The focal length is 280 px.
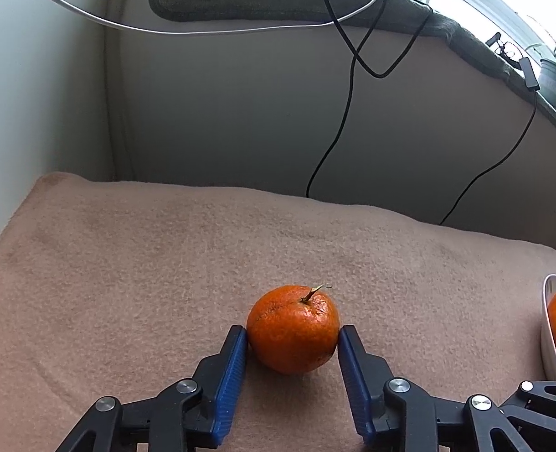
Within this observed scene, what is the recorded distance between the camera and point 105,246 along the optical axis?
14.1cm

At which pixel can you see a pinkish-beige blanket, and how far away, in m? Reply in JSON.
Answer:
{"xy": [161, 277], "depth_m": 0.137}

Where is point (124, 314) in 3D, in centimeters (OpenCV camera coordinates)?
(-7.6, 4.1, 11.8)

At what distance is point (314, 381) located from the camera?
0.377 feet

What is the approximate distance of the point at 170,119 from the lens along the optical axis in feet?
0.956

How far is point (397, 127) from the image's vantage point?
0.303 metres

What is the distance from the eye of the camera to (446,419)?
0.178 ft

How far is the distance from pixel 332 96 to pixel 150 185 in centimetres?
20.7

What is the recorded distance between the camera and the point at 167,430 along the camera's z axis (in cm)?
5.3

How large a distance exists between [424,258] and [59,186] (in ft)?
0.927

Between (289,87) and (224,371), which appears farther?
(289,87)

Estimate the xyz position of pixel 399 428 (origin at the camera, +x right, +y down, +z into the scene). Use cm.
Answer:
(3.2, 5.2, 5.4)

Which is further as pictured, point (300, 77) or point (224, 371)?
point (300, 77)

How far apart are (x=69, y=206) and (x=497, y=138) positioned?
502 millimetres

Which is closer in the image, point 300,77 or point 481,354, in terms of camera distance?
point 481,354

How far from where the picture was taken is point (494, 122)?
0.952ft

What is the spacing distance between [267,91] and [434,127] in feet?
0.682

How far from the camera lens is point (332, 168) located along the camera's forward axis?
13.40 inches
